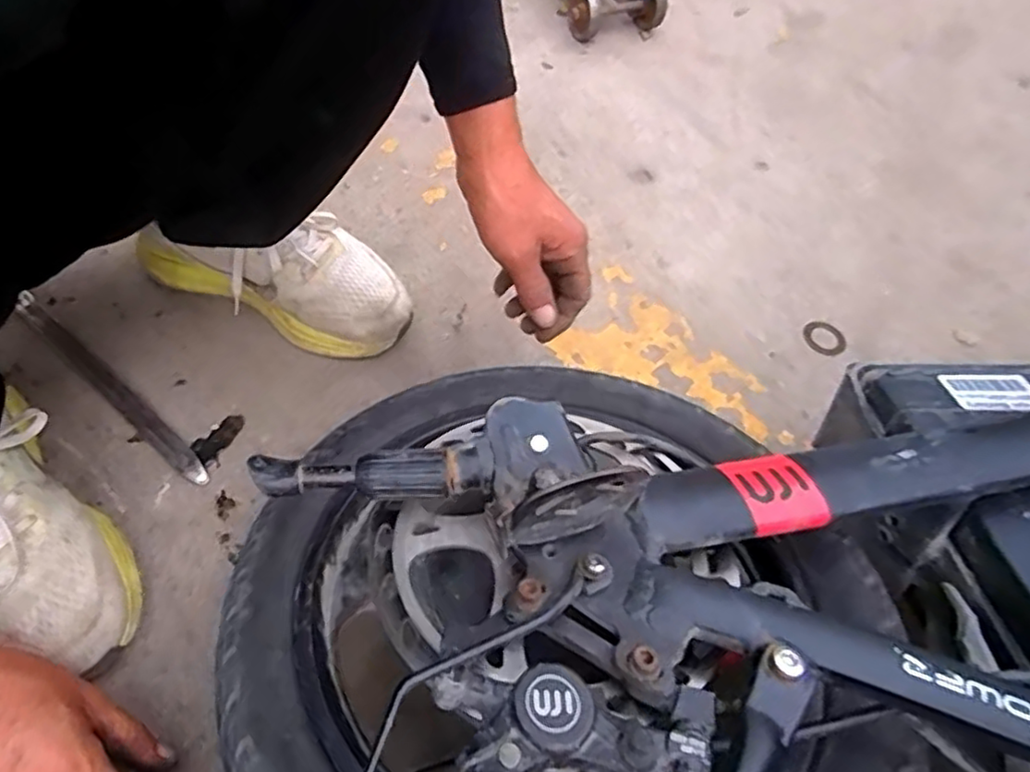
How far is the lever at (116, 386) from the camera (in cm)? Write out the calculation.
Endpoints: (18, 297), (208, 482)
Real size: about 22.2 cm
Apparent size = sqrt((208 - 18)^2 + (482 - 297)^2) = 265 px
Focal length: about 650 px
Distance = focal length * real size / apparent size = 650 * 22.2 / 265 = 54.5 cm
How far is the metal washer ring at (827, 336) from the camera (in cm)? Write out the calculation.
Endpoints: (803, 338), (846, 338)
Real size: about 3.9 cm
Apparent size = 846 - 803 = 43 px
Distance = focal length * real size / apparent size = 650 * 3.9 / 43 = 59.0 cm
